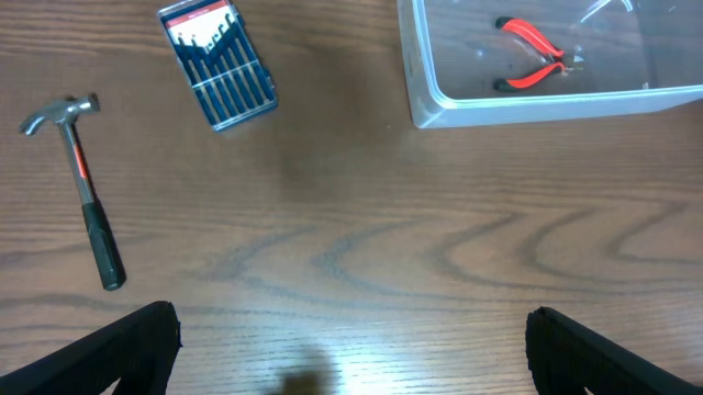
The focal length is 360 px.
**move needed by the fingertips to reach the blue drill-bit case near <231, 81>, gripper frame
A) 12cm left; 2cm up; 29cm forward B) 12cm right; 2cm up; 29cm forward C) 12cm left; 2cm down; 29cm forward D) 12cm right; 2cm down; 29cm forward**
A

**What's the approach-axis offset to the hammer near <62, 111> from the fingertips?
A) 26cm B) 13cm**
A

**What's the camera's distance to the dark rounded handle near <113, 278>?
A) 57cm B) 101cm C) 181cm D) 32cm**
D

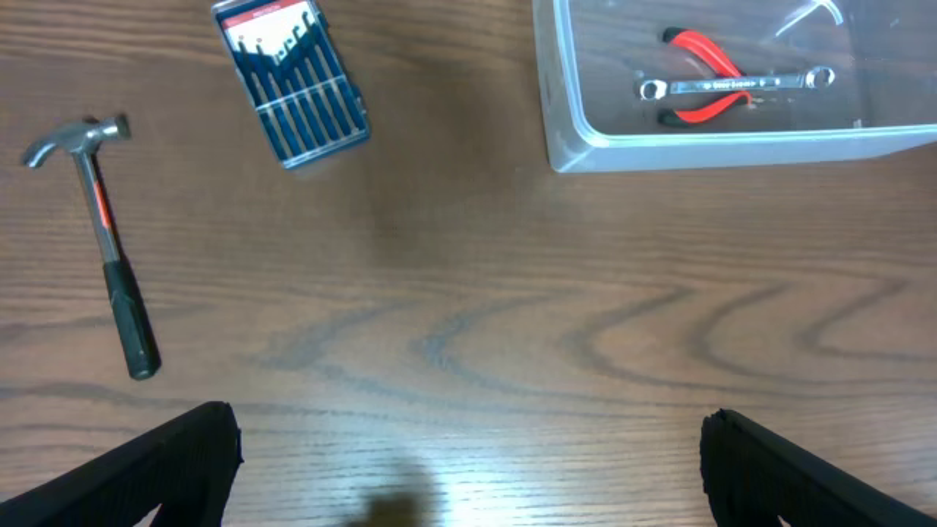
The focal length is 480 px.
**move needed by the fingertips to reach the blue drill-bit case near <303, 94>, gripper frame
A) 12cm right; 3cm down; 29cm forward B) 12cm left; 3cm down; 29cm forward C) 12cm right; 3cm up; 29cm forward D) 12cm left; 3cm up; 29cm forward**
D

**What's the approach-axis offset to the hammer near <79, 138> from the fingertips?
A) 14cm B) 26cm**
B

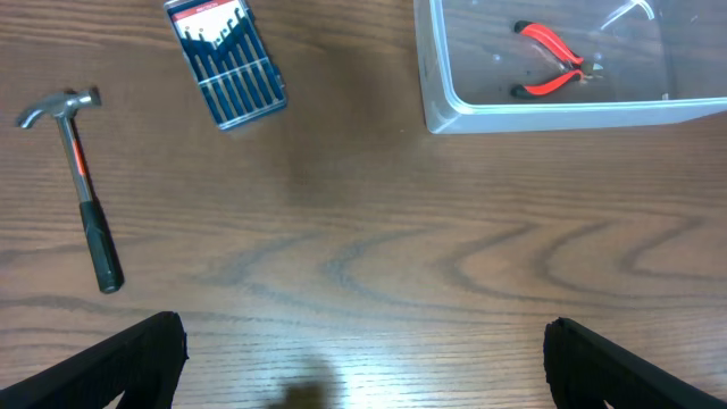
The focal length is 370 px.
**move needed by the fingertips to reach the hammer near <61, 103>, gripper frame
A) 27cm left; 1cm up; 26cm forward B) 27cm right; 1cm up; 26cm forward**
A

**What's the approach-axis offset to the blue drill-bit case near <239, 77> from the fingertips?
A) 52cm B) 29cm**
B

